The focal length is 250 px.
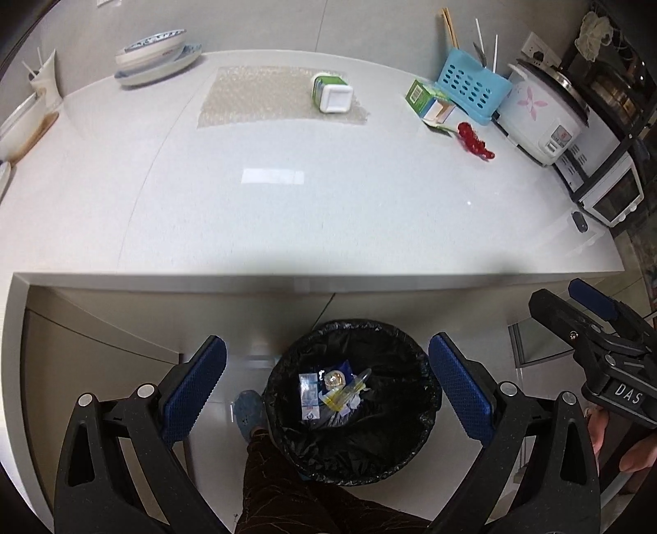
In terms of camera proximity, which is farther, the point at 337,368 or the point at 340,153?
the point at 337,368

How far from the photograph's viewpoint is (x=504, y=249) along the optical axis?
248 millimetres

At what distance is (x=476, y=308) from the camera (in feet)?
1.510

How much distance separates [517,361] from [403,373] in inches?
48.80

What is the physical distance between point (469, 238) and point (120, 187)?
37.5 centimetres

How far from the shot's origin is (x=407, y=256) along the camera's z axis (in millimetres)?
212

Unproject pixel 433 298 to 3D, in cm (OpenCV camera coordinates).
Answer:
(15.8, 4.2, 34.7)

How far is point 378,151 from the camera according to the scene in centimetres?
27.0

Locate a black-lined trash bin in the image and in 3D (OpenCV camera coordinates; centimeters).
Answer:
(410, 447), at (14.2, 30.0, 33.2)

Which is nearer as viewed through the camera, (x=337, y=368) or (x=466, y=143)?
(x=466, y=143)

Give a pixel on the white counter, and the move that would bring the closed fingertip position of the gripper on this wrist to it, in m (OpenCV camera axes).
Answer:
(328, 214), offset (0.002, -0.083, 0.084)

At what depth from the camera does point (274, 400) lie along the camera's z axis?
32.4cm

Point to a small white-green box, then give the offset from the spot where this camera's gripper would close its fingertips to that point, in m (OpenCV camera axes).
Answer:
[332, 93], offset (0.008, -0.247, 0.120)

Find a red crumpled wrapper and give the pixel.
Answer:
(474, 139)

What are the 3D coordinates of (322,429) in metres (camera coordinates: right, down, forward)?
(-0.009, 0.377, 0.512)

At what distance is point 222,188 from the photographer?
0.676 ft

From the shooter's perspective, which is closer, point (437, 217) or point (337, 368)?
point (437, 217)

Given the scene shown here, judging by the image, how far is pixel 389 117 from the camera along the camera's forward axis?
319 mm

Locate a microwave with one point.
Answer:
[607, 192]

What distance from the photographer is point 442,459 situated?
84.5 centimetres

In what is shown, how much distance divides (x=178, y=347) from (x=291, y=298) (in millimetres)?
565

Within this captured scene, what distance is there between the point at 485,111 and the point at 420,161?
0.332 metres

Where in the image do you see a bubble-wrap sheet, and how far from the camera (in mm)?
[255,98], 282 mm
